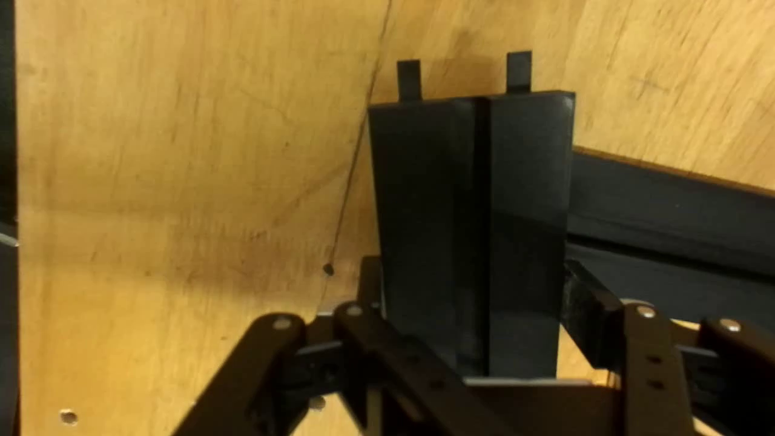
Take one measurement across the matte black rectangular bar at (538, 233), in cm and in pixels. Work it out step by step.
Actual span: about 2.5 cm
Endpoints: (490, 233), (565, 234)
Apparent span = sqrt((565 - 490)^2 + (234 - 233)^2) = 75 px
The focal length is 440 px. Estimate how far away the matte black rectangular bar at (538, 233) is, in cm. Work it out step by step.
Depth = focal length * actual span / apparent span = 440 * 2.5 / 75 = 14.7 cm
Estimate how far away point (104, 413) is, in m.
0.237
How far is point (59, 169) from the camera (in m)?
0.196
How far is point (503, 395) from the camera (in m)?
0.092
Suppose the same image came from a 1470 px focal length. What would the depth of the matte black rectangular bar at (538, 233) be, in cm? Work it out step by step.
Depth = focal length * actual span / apparent span = 1470 * 2.5 / 75 = 49.0 cm
